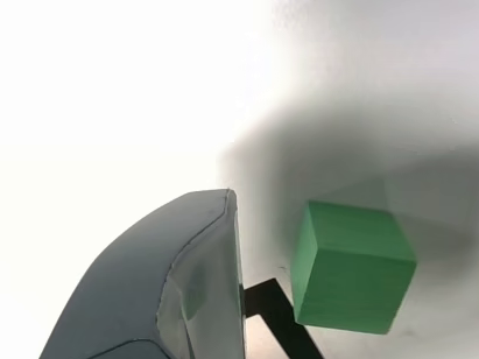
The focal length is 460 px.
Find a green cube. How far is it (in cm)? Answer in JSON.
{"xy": [351, 268], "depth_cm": 17.4}
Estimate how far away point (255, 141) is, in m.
0.191
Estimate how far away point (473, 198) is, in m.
0.200
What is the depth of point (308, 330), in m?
0.247
